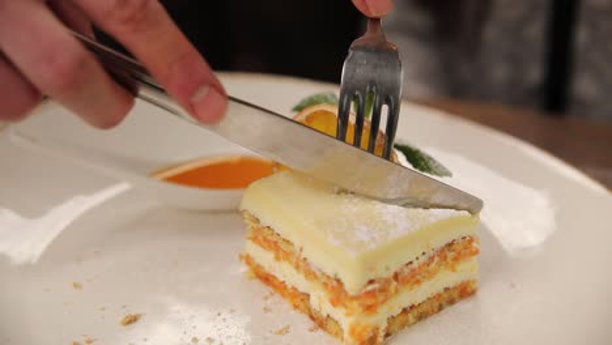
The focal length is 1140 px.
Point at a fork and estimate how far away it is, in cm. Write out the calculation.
Pixel: (374, 81)
Endpoints: (368, 150), (374, 18)
Apparent size = sqrt((374 - 368)^2 + (150 - 18)^2) = 132 px
Physical size ≈ 4.6 cm
Distance = focal length * physical size / apparent size = 1140 * 4.6 / 132 = 39.7 cm
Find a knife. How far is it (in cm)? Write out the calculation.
Pixel: (296, 145)
Endpoints: (72, 32), (476, 212)
Apparent size = sqrt((476 - 72)^2 + (212 - 32)^2) = 442 px
Physical size ≈ 15.1 cm
Distance = focal length * physical size / apparent size = 1140 * 15.1 / 442 = 38.9 cm
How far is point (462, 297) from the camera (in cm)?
42.3
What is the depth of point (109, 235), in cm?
45.5
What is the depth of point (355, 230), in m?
0.391
